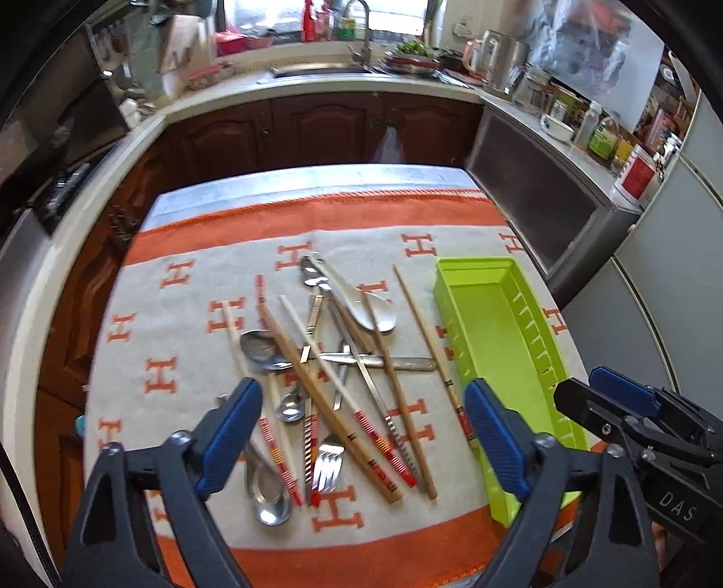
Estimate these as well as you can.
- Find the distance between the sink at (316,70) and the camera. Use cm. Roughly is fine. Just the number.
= 80
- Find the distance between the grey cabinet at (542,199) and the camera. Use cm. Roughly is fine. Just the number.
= 63
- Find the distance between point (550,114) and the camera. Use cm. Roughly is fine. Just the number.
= 62
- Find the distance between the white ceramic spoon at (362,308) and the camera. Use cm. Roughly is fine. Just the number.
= 31
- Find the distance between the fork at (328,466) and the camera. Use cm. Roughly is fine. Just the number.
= 22
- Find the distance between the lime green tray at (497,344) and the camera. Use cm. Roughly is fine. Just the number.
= 30
